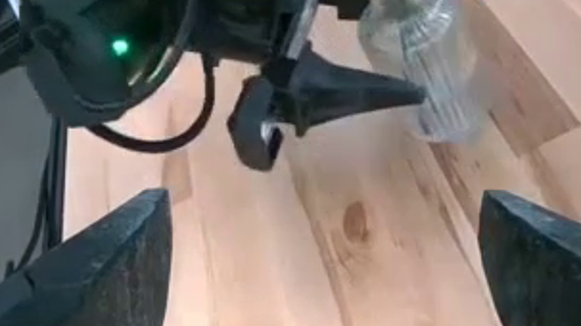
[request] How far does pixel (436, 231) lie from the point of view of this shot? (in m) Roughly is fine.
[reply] 0.39 m.
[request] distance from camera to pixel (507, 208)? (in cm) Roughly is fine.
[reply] 10 cm.
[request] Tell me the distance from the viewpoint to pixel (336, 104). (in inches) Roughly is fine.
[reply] It's 14 in away.
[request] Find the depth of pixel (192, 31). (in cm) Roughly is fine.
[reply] 37 cm, roughly.
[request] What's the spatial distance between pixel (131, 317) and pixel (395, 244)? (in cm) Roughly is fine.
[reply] 33 cm or so.
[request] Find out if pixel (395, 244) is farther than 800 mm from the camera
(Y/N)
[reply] N
